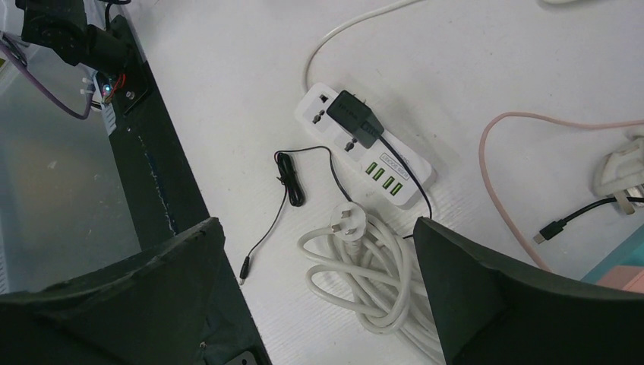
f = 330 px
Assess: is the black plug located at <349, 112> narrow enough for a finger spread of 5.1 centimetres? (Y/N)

Y

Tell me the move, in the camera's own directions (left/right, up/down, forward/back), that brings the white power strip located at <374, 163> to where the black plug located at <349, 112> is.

left by 2.6 centimetres, up by 4.0 centimetres, back by 3.5 centimetres

